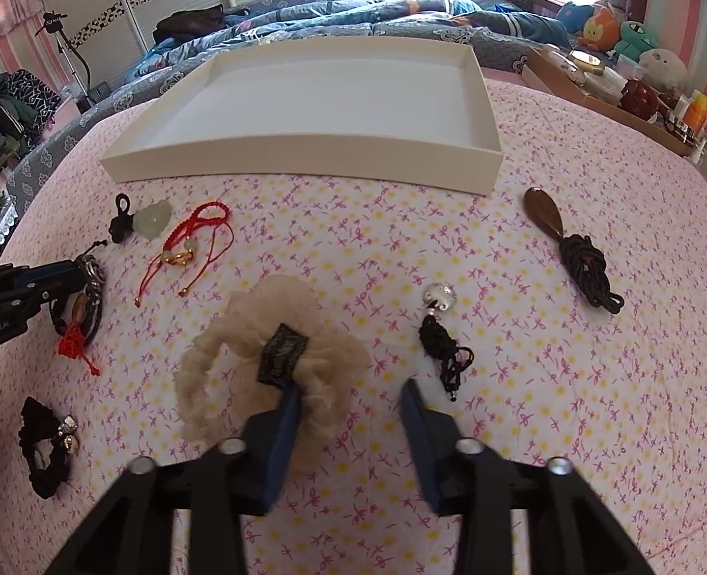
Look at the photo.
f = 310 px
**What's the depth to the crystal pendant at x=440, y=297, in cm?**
Approx. 14.5 cm.

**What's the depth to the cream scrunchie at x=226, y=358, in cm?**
Approx. 13.9 cm.

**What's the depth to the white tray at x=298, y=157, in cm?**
Approx. 18.4 cm.

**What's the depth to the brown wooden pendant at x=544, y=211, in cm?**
Approx. 16.4 cm.

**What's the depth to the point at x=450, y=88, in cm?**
Approx. 25.4 cm.

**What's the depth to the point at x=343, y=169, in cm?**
Approx. 18.6 cm.

